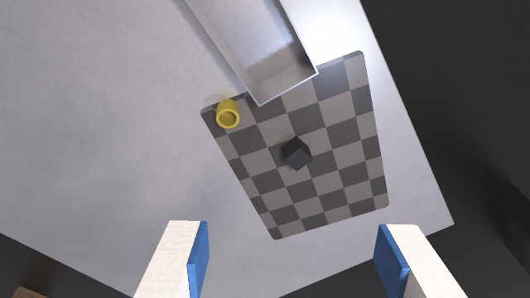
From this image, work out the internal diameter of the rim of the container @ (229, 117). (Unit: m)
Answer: Around 0.028 m
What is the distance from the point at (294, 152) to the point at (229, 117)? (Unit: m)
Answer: Around 0.128 m
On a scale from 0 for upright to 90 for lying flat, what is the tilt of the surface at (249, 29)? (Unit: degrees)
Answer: Around 90°
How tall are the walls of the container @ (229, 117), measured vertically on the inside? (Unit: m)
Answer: Around 0.027 m
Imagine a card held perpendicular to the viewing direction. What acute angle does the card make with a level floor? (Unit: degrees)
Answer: Around 38°
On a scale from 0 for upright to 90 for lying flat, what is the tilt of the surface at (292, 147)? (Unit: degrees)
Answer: Around 1°
